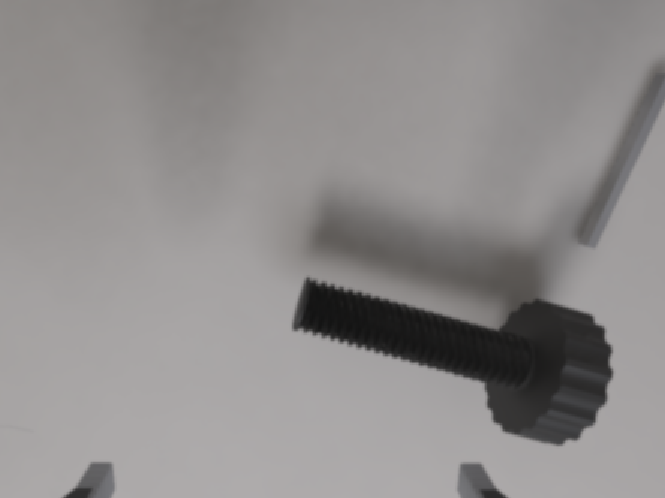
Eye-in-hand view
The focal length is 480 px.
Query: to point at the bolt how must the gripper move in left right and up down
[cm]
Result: right 8.1 cm, up 1.9 cm
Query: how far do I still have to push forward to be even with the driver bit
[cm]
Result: 5.7 cm
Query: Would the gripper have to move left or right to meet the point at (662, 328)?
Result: right
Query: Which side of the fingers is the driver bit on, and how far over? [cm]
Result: right 11.8 cm
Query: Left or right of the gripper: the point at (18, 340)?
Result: left
